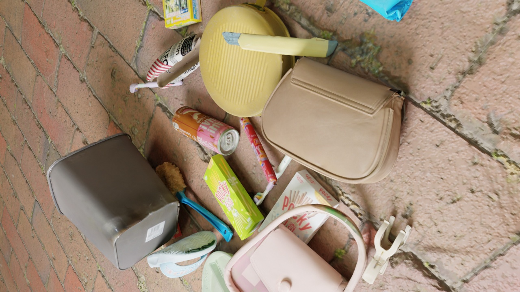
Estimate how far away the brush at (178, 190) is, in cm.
82.6
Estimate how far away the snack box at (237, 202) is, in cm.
72.9
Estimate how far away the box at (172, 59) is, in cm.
78.4
